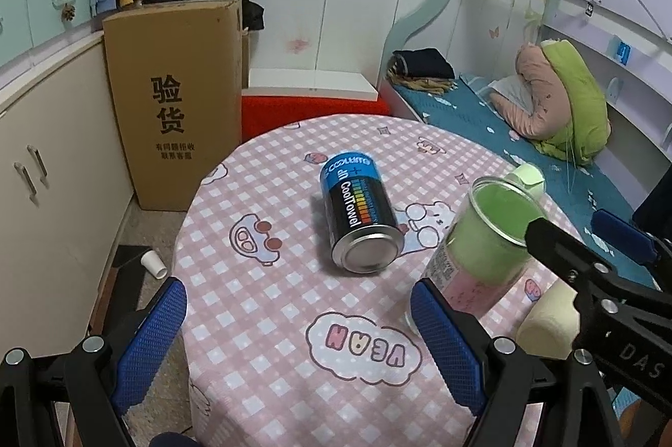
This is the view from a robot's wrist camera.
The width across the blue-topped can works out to 59 millimeters.
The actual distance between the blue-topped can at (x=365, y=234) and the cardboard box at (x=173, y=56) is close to 902 millimeters.
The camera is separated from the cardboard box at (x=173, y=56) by 871 millimeters.
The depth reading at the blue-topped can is 251 millimeters.
